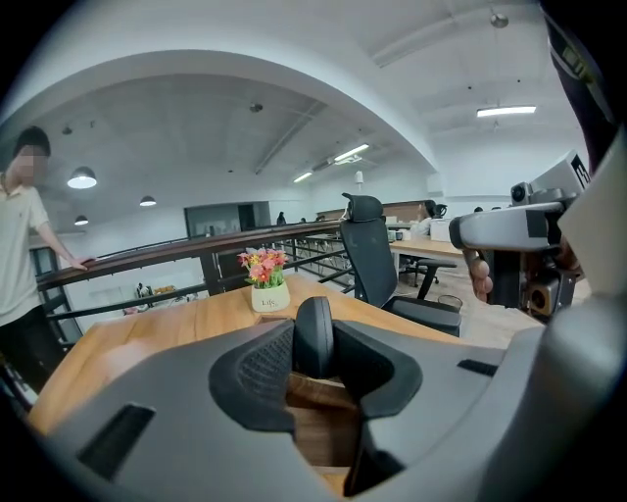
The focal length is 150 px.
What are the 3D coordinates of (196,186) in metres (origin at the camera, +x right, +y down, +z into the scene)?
(-4.191, -2.260, 4.197)

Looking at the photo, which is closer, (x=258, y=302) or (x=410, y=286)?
(x=258, y=302)

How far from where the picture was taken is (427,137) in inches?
113.42

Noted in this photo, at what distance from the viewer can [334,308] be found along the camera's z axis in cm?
46.8

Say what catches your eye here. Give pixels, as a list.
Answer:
- remote control [313, 336]
- container [315, 395]

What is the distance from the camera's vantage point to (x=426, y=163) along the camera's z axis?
2.930 metres

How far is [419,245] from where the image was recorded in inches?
50.20

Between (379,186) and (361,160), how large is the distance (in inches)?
52.95

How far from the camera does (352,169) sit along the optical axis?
593.9 centimetres

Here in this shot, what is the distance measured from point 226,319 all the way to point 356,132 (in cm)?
528.7

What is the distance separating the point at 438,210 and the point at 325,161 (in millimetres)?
4627

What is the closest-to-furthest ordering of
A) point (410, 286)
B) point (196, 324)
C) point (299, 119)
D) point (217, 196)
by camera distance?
point (196, 324) < point (410, 286) < point (299, 119) < point (217, 196)

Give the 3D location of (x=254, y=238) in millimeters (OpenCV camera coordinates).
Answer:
(-329, -64, 771)

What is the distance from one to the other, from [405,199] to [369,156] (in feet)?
7.050

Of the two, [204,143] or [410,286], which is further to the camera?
[204,143]

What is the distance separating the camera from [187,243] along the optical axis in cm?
57.3

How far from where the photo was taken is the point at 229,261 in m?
5.293

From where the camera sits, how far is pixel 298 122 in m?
3.050
